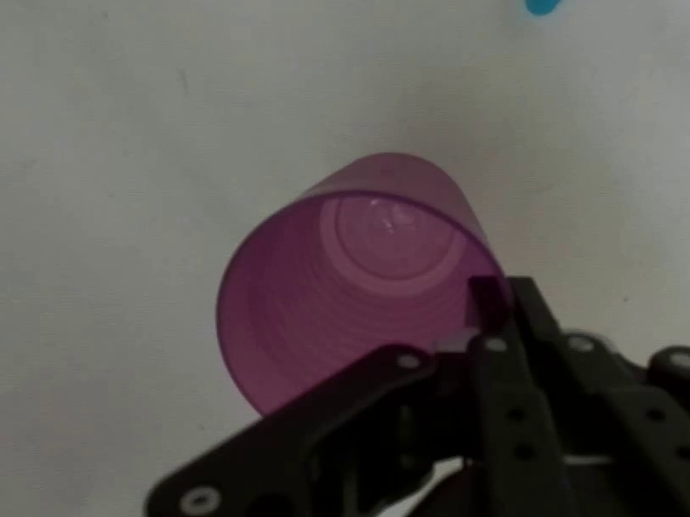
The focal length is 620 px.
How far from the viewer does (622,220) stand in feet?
0.830

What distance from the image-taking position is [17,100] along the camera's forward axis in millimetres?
263

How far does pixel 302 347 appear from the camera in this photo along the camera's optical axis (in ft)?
0.642

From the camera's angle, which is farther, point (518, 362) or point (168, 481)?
point (518, 362)

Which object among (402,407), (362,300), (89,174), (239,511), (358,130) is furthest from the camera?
(89,174)

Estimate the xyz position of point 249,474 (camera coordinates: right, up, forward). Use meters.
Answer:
(-0.014, -0.031, 0.091)

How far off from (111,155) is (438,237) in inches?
5.55

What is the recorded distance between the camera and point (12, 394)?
0.326 metres

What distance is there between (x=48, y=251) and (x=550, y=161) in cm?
22.3

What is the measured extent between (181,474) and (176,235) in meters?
0.197

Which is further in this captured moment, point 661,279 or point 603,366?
point 661,279

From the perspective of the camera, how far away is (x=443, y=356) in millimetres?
130

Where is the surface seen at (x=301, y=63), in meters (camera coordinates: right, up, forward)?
(-0.017, 0.076, 0.242)

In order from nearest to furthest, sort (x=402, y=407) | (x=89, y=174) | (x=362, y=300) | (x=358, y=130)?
(x=402, y=407) → (x=362, y=300) → (x=358, y=130) → (x=89, y=174)

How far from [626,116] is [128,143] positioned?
201 millimetres

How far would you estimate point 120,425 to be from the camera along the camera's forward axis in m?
0.325

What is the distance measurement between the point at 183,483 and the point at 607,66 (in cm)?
21.3

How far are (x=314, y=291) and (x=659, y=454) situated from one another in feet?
0.456

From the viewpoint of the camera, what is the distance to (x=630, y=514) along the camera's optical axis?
8.4 cm

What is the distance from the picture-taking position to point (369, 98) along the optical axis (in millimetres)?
245

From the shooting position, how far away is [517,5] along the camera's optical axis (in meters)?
0.225

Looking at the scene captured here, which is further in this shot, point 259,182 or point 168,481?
point 259,182

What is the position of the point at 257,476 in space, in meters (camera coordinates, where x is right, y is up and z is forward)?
(-0.012, -0.031, 0.091)
